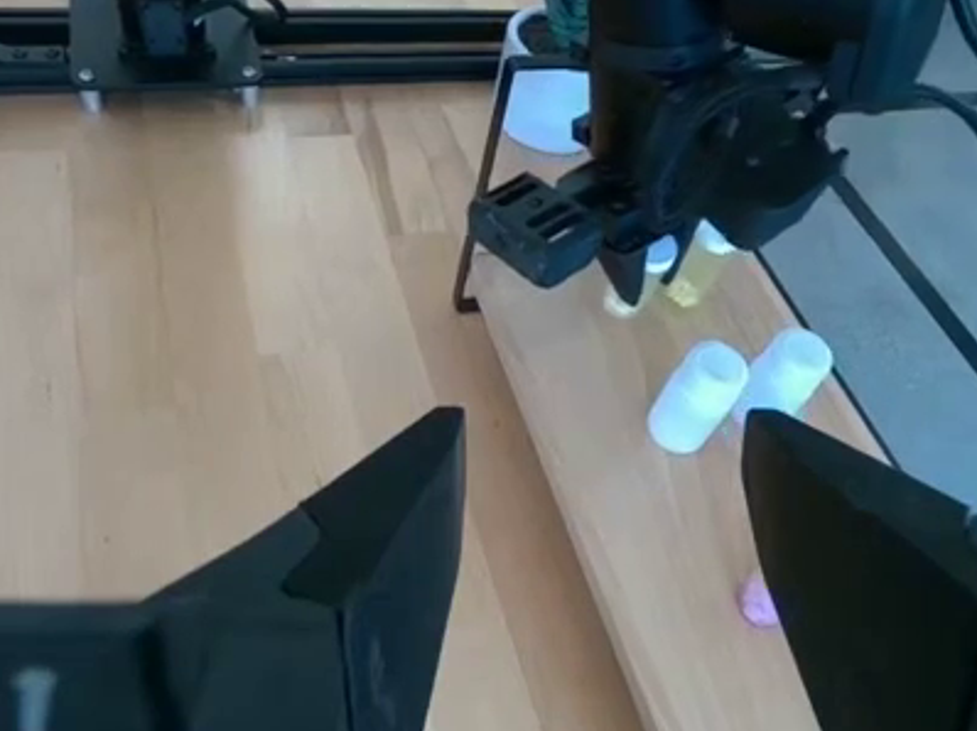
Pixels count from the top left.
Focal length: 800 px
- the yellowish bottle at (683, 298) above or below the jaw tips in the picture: Above
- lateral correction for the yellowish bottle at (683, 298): Right
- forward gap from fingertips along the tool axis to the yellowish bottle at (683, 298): 36.4 centimetres
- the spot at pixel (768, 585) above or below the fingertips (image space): Below
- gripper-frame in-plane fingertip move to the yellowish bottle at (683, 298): Right 8.5 centimetres, down 10.5 centimetres
